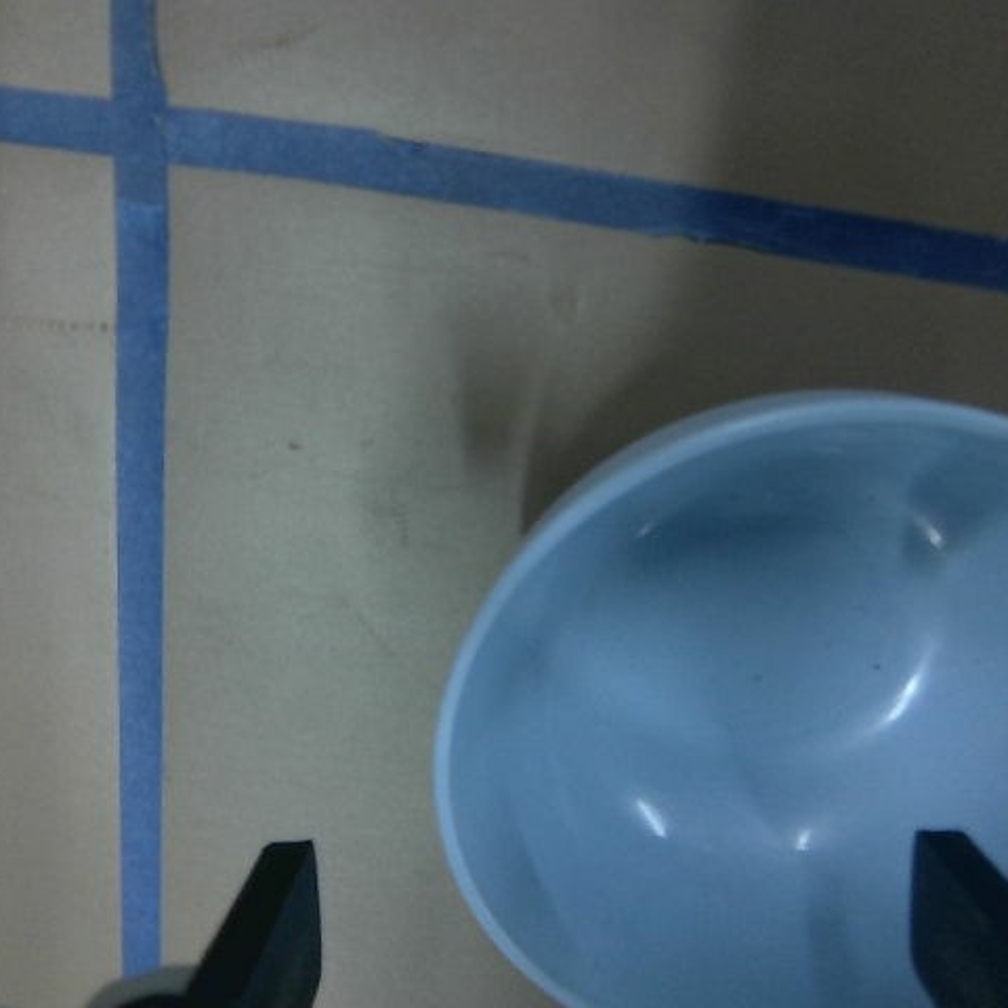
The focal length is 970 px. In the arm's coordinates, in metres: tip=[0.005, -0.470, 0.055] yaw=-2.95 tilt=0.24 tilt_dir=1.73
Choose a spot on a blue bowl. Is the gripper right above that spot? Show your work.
Blue bowl: at (817, 628)
Going straight down, the gripper lands at: (594, 701)
Error right in the picture ~ 0.048 m
Error up in the picture ~ 0.011 m
Picture right, in the arm's axes = (cos(yaw), sin(yaw)) = (cos(-2.95), sin(-2.95)) = (-0.982, -0.190)
Picture up, in the arm's axes = (-sin(yaw), cos(yaw)) = (0.190, -0.982)
Move = error right * picture right + error up * picture up = 0.048 * (-0.982, -0.190) + 0.011 * (0.190, -0.982) = (-0.045, -0.020) m
Goal = tip + move = (0.005, -0.470) + (-0.045, -0.020) = (-0.040, -0.490) m
Distance to move = sqrt((-0.045)**2 + (-0.020)**2) = 0.049 m
Lined up (within 0.02 m)? 0.049 >= 0.02, so no
